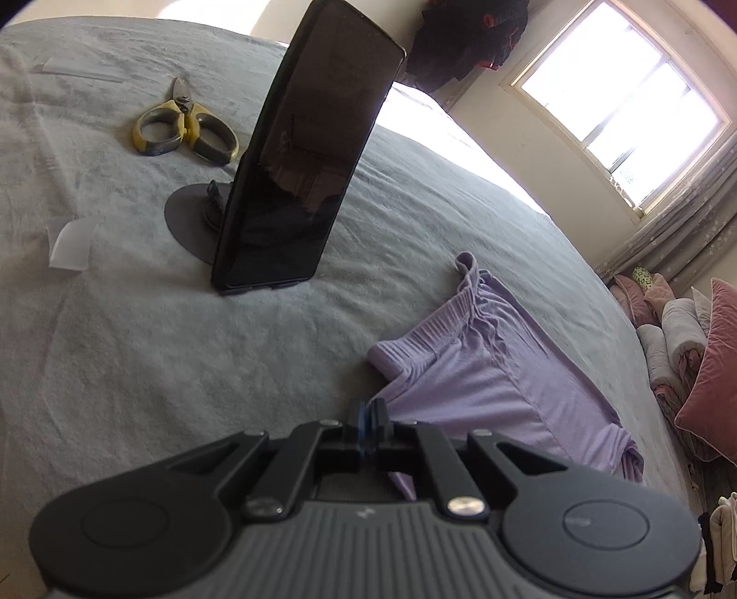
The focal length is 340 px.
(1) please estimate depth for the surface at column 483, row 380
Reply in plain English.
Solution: Seen from the camera, the surface at column 483, row 380 lies at a depth of 24.5 cm.
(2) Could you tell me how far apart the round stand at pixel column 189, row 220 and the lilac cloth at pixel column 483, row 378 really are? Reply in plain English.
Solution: The vector from the round stand at pixel column 189, row 220 to the lilac cloth at pixel column 483, row 378 has a length of 23.3 cm.
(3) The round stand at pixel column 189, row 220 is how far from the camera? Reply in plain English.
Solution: The camera is separated from the round stand at pixel column 189, row 220 by 18.7 cm.
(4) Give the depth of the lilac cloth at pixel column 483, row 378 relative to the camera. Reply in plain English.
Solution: The distance between the lens and the lilac cloth at pixel column 483, row 378 is 24.8 cm.
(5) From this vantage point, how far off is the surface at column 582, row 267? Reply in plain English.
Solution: The surface at column 582, row 267 lies at roughly 111.0 cm from the camera.
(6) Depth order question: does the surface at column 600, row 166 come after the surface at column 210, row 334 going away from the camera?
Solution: Yes
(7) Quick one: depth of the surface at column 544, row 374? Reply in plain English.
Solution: In this image, the depth of the surface at column 544, row 374 is roughly 33.8 cm.
